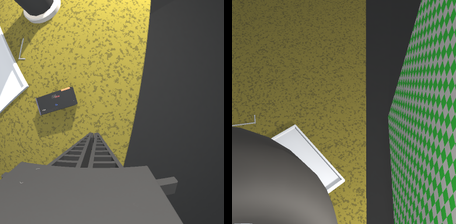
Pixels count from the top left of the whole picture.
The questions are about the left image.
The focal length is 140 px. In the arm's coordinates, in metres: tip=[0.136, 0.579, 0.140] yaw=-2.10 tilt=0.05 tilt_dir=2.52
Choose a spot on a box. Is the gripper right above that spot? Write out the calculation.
Box: pixel (56, 101)
Going straight down, the gripper lands at: (98, 116)
Gap right in the image ≈ -0.077 m
Gap up in the image ≈ 0.034 m
Image right, in the arm's axes = (cos(yaw), sin(yaw)) = (cos(-2.10), sin(-2.10)) = (-0.505, -0.863)
Image up, in the arm's axes = (-sin(yaw), cos(yaw)) = (0.863, -0.505)
Move = gap right × image right + gap up × image up = -0.077 × (-0.505, -0.863) + 0.034 × (0.863, -0.505) = (0.068, 0.049) m
New position = tip + move = (0.136, 0.579) + (0.068, 0.049) = (0.204, 0.628) m
Length of the move = √(0.068² + 0.049²) = 0.084 m
Lined up (within 0.02 m)? 0.084 ≥ 0.02, so no
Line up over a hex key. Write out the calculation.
Hex key: pixel (20, 52)
Going straight down, the gripper lands at: (98, 116)
Gap right in the image ≈ -0.179 m
Gap up in the image ≈ 0.143 m
Image right, in the arm's axes = (cos(yaw), sin(yaw)) = (cos(-2.10), sin(-2.10)) = (-0.505, -0.863)
Image up, in the arm's axes = (-sin(yaw), cos(yaw)) = (0.863, -0.505)
Move = gap right × image right + gap up × image up = -0.179 × (-0.505, -0.863) + 0.143 × (0.863, -0.505) = (0.214, 0.082) m
New position = tip + move = (0.136, 0.579) + (0.214, 0.082) = (0.350, 0.661) m
Length of the move = √(0.214² + 0.082²) = 0.229 m
Already lined up (within 0.02 m)? 0.229 ≥ 0.02, so no
